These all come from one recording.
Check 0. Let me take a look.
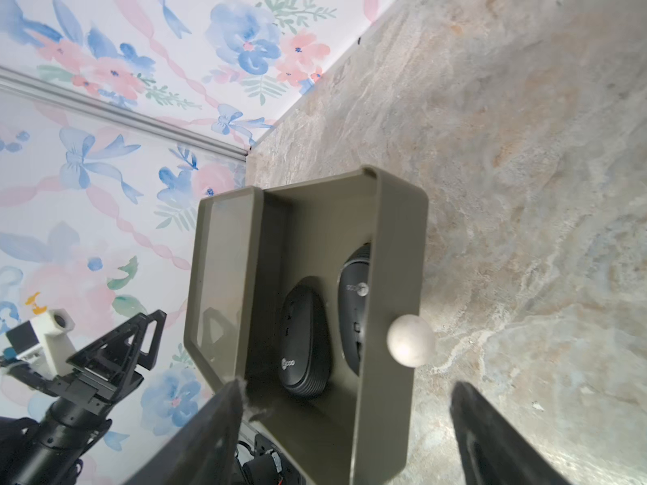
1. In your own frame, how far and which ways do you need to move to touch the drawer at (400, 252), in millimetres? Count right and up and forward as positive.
(30, 3, 94)
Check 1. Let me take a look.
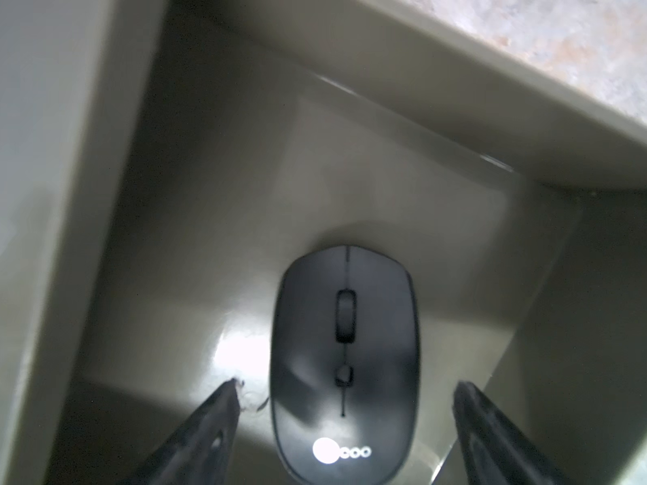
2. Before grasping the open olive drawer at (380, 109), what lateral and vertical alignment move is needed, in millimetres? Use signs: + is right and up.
(10, 84)
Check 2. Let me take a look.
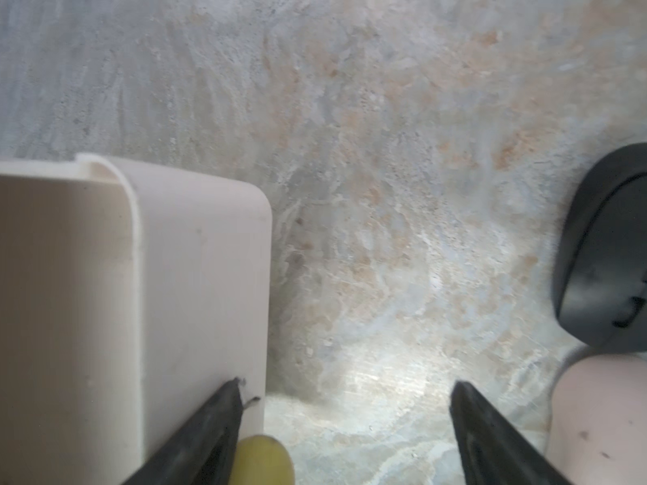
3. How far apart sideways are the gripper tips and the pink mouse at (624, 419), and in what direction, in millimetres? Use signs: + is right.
122
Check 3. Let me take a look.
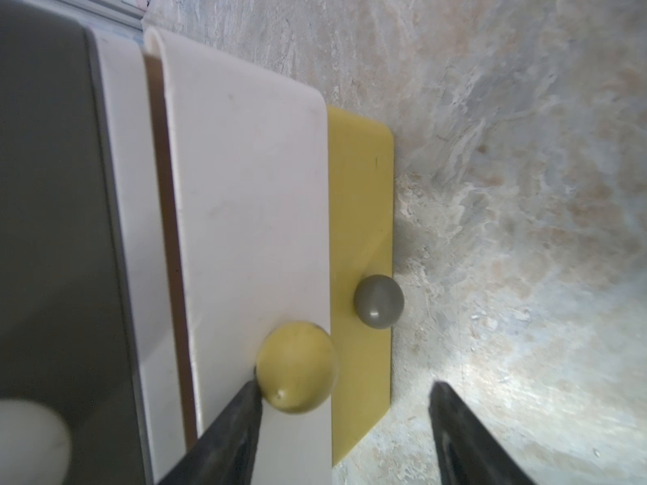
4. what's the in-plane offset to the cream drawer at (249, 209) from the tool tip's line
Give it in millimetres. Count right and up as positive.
(-34, 57)
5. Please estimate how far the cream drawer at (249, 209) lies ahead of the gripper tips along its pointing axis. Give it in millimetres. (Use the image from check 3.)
21
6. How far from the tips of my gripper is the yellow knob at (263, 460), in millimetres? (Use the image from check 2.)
35
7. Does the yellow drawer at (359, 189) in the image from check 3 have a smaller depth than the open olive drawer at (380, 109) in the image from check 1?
no
